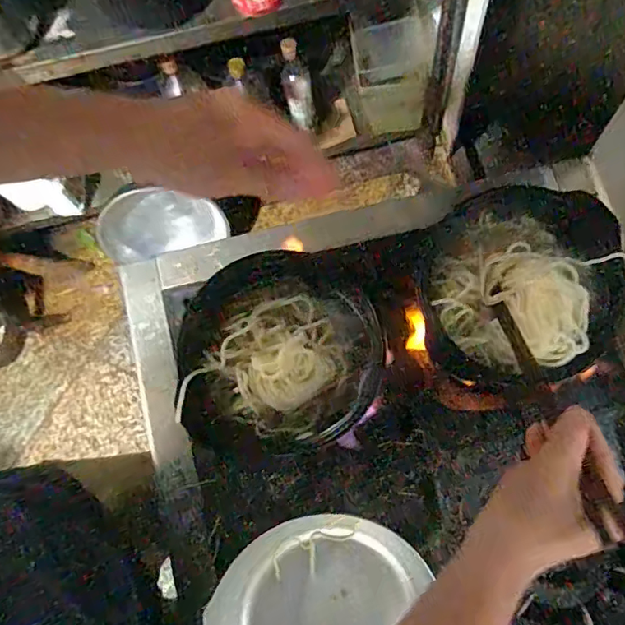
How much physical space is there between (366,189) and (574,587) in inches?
46.29

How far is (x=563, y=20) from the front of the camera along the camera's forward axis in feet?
3.36

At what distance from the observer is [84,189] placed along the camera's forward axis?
4.490 feet

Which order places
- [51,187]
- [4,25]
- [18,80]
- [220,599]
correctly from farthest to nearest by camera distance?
[51,187] → [18,80] → [4,25] → [220,599]

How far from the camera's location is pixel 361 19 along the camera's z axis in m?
1.16

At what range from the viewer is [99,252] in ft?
5.11

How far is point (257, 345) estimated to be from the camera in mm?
578

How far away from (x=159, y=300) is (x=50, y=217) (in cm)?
89.2

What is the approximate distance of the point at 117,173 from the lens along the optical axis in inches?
52.27

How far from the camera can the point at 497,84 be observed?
46.35 inches

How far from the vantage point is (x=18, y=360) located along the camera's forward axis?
1.53 meters

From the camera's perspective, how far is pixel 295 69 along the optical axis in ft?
4.14

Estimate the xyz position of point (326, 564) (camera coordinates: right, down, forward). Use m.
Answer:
(0.018, 0.299, 0.585)

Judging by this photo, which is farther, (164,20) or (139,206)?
(139,206)

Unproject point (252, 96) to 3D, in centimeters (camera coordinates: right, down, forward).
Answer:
(-12.7, -49.3, 131.2)

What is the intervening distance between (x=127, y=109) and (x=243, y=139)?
270 millimetres

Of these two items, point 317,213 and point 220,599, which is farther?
point 317,213

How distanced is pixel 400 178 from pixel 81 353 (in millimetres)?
1007

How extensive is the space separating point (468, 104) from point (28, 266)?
1220 millimetres

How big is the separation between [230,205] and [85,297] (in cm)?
48.8

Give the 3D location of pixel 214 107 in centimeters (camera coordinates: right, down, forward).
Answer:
(-21.1, -46.1, 130.1)

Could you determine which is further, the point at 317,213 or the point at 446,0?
the point at 317,213

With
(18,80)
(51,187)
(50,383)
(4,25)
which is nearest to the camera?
(4,25)
